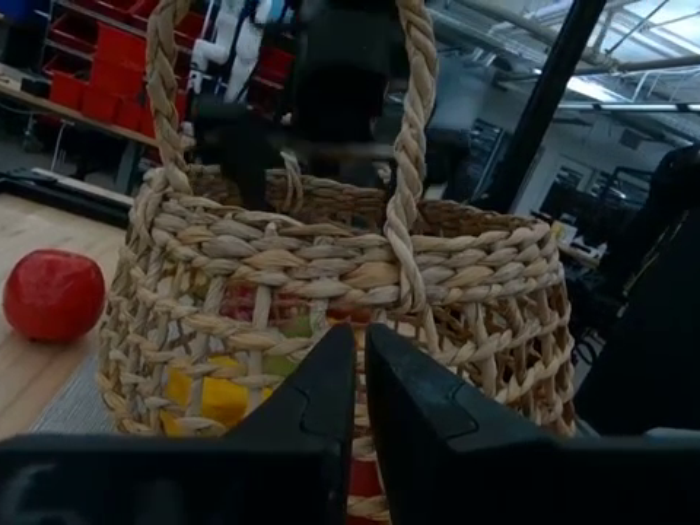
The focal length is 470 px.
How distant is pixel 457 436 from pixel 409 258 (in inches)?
4.59

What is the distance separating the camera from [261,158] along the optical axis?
0.960ft

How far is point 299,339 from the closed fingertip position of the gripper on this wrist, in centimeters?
5.7

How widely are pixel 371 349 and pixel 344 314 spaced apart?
71 mm

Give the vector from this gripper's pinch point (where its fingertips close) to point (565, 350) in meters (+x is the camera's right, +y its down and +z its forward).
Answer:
(0.093, 0.020, 0.109)

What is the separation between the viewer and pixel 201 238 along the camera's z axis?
180 mm

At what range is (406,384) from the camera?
7.6 centimetres

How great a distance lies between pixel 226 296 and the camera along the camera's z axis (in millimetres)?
173

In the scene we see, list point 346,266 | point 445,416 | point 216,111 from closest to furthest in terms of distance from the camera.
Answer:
point 445,416, point 346,266, point 216,111

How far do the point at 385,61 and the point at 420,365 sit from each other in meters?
0.240

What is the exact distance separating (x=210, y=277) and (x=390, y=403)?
4.31 inches

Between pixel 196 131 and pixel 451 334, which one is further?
pixel 196 131

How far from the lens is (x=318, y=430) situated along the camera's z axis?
0.196ft

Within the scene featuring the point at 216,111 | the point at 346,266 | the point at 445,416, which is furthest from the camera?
the point at 216,111

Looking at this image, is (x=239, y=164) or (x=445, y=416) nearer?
(x=445, y=416)

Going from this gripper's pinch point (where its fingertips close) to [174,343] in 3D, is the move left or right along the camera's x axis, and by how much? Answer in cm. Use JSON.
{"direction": "left", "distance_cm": 7.3}

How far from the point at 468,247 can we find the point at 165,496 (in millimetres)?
158

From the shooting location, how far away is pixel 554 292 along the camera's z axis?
0.212 meters

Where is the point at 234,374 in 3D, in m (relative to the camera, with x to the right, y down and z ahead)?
(-0.042, 0.040, 0.167)

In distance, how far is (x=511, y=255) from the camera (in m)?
0.188

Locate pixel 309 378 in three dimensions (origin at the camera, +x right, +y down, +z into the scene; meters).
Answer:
(-0.007, 0.019, 0.075)

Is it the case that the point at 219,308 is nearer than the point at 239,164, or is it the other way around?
the point at 219,308

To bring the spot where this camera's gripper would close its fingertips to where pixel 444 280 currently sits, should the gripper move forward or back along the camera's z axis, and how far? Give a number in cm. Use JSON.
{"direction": "forward", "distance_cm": 6.2}

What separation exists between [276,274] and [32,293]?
0.937 ft

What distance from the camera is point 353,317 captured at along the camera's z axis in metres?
0.178

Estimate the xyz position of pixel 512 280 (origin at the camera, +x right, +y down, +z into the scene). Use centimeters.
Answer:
(6.3, 0.7, 18.7)

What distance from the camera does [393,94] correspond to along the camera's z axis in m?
0.304
